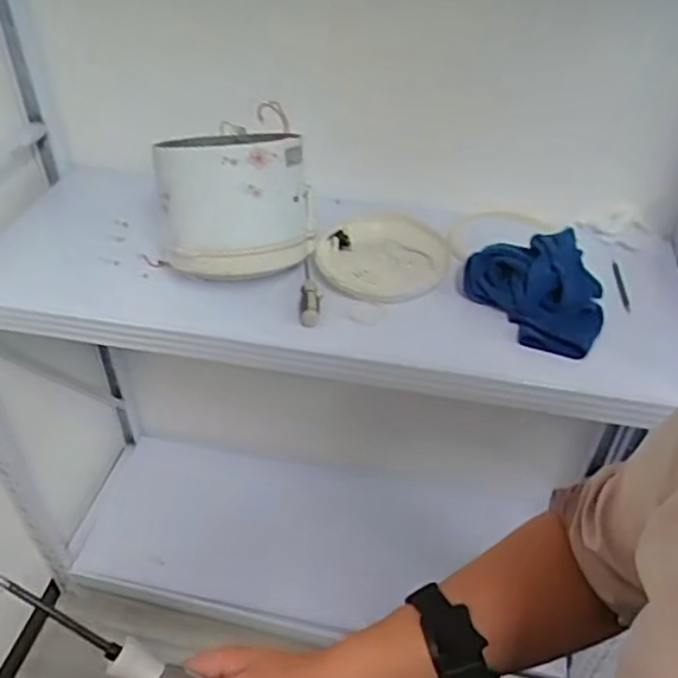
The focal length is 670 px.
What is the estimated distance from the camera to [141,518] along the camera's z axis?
6.250 feet

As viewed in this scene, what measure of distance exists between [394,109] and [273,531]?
140.8cm

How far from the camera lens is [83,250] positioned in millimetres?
1112

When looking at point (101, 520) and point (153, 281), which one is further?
point (101, 520)

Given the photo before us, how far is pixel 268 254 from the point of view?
0.936m

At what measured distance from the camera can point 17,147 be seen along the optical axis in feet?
4.272

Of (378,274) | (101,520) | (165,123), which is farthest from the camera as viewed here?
(101,520)

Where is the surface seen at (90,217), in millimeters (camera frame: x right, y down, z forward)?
(-449, -220, 1210)

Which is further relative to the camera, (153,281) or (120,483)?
(120,483)

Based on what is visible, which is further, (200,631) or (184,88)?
(200,631)

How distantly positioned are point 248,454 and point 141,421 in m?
0.312

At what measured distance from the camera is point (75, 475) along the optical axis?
5.793ft

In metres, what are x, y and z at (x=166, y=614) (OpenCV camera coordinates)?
(-0.446, 0.713, 1.729)

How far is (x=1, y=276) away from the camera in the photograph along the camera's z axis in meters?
1.049

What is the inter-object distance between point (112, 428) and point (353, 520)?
2.538ft

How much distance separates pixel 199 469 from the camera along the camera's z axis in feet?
6.281

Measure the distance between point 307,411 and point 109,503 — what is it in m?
0.608

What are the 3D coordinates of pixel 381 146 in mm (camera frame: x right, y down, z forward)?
(70, -320, 1112)

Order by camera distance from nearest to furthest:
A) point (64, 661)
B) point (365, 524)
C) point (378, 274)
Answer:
1. point (378, 274)
2. point (64, 661)
3. point (365, 524)

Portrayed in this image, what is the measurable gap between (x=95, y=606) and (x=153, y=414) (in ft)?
1.673

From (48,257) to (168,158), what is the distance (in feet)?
1.102

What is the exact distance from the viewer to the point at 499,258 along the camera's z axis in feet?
3.120

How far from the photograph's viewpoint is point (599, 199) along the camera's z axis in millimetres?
1303
